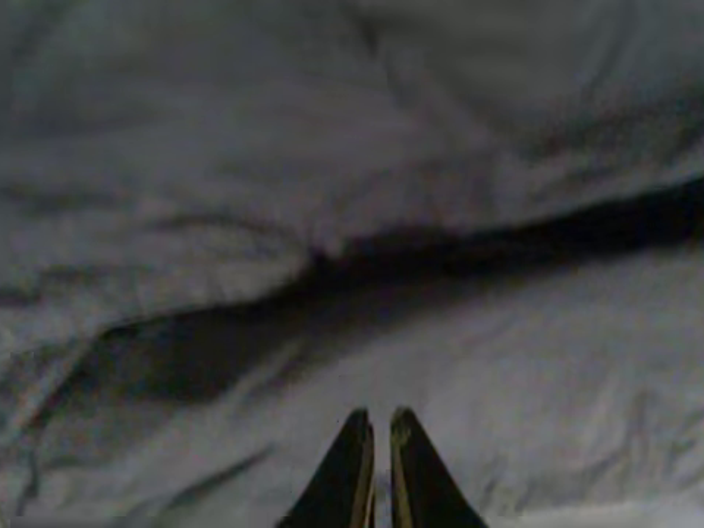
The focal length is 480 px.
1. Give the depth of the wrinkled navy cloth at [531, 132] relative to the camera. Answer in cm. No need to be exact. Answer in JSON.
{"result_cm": 18}
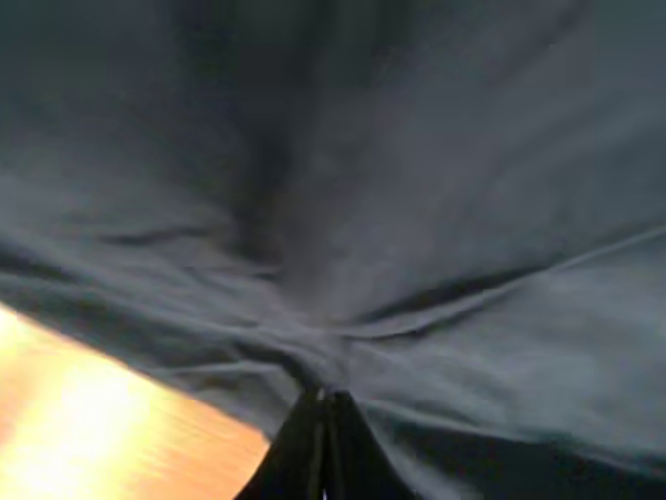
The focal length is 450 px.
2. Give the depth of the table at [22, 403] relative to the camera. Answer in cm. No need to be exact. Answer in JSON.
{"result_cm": 21}
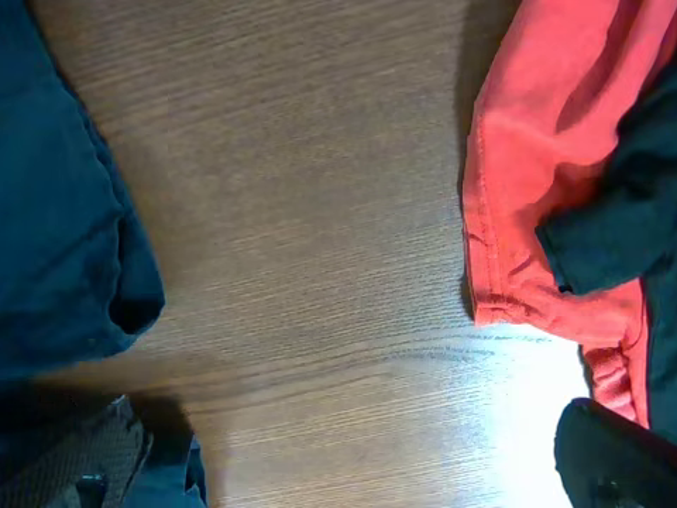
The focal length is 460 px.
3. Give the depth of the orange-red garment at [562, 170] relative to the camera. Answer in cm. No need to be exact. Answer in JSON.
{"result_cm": 21}
